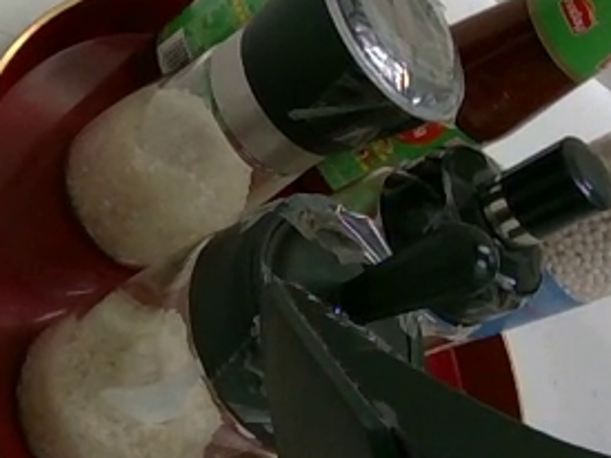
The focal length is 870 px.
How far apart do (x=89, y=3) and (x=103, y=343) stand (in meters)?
0.147

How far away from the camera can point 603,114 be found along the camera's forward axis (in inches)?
31.68

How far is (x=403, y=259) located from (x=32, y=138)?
0.536ft

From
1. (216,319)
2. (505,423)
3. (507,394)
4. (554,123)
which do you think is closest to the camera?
(505,423)

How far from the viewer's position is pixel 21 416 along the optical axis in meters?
0.258

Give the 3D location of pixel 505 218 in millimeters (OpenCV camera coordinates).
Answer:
(60, -3, 282)

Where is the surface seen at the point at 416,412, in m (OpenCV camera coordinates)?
(0.011, 0.018, 0.091)

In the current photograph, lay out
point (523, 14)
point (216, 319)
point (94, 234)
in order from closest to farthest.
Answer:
1. point (216, 319)
2. point (94, 234)
3. point (523, 14)

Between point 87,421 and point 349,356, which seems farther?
point 87,421

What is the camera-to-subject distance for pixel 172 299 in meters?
0.224

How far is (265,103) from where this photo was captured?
0.253m

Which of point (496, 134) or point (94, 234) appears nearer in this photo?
point (94, 234)

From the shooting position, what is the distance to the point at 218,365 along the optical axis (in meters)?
0.205

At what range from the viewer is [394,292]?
0.204 m

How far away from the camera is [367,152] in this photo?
391 mm

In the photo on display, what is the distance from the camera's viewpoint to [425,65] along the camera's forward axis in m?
0.252

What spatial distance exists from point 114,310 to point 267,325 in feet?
0.380

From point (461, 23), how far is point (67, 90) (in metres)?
0.164

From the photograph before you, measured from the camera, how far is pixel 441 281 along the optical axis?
19.8 centimetres

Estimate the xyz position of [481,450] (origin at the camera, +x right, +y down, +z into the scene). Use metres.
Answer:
(0.015, 0.019, 0.080)

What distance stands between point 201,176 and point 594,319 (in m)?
0.407

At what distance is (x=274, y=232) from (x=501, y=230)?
10.0 cm
